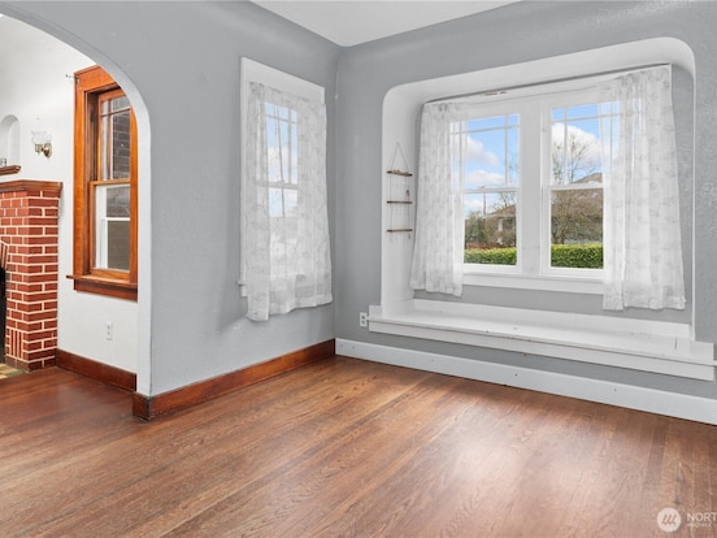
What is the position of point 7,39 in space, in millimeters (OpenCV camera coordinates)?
(-2887, -1884, 4145)

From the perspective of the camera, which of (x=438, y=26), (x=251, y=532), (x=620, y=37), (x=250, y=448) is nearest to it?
(x=251, y=532)

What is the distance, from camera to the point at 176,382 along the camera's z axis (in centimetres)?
302

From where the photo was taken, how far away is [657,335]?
11.1 feet

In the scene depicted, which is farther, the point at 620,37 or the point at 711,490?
the point at 620,37

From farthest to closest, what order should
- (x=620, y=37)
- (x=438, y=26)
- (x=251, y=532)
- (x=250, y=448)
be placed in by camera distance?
(x=438, y=26), (x=620, y=37), (x=250, y=448), (x=251, y=532)

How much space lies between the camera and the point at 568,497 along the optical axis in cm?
206

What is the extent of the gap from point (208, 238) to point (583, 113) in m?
2.86

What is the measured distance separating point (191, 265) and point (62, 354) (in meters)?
1.66

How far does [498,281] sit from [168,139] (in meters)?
2.67

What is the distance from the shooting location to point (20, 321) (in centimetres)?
391

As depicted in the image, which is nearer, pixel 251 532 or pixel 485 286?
pixel 251 532

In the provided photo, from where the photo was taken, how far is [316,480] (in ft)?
7.18

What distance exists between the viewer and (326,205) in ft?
13.3

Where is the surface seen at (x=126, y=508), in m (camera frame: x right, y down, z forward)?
(-0.90, 0.93, 1.95)

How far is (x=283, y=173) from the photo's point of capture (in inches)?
142

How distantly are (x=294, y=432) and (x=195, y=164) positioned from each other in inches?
66.6

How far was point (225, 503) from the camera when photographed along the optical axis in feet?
6.55

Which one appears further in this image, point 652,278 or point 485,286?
point 485,286

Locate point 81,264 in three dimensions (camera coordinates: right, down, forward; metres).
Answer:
(-2.07, -0.03, 3.76)

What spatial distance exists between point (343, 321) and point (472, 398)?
1.43 metres

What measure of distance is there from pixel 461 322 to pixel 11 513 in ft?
9.56

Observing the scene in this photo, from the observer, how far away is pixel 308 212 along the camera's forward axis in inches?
150
